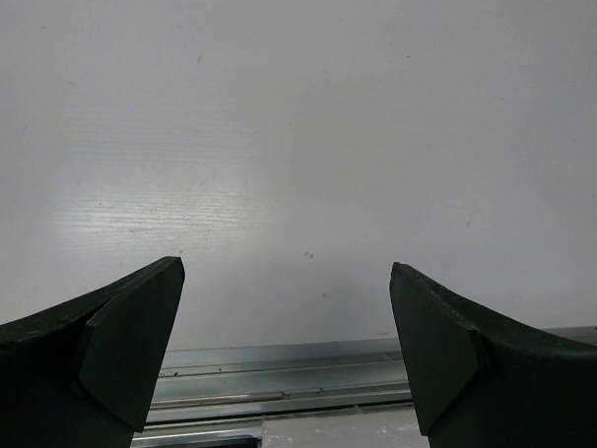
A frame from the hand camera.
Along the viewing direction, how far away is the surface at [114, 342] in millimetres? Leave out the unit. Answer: 97
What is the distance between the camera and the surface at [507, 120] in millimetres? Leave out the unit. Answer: 397
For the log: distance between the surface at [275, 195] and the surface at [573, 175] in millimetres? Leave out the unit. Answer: 315
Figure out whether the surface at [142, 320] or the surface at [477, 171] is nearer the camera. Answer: surface at [142, 320]
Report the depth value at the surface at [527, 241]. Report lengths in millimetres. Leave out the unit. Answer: 392
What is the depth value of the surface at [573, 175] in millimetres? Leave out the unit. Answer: 402
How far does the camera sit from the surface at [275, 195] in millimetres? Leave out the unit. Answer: 363
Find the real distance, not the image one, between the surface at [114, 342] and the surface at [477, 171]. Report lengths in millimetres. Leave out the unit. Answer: 380
